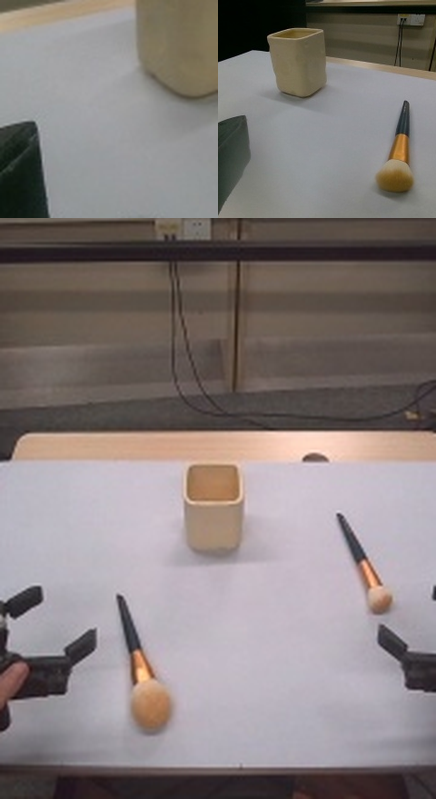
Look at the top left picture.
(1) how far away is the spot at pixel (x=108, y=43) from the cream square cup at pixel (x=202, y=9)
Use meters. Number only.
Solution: 0.146
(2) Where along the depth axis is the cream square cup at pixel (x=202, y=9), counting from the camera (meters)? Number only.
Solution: 0.296
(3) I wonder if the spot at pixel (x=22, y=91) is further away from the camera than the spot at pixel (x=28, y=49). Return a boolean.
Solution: False
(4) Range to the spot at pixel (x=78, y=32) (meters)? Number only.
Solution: 0.451
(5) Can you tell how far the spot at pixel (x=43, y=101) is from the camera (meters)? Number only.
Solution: 0.352
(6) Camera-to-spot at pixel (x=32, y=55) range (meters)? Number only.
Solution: 0.413
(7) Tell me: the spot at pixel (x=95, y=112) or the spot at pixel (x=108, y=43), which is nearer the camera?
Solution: spot at pixel (x=95, y=112)
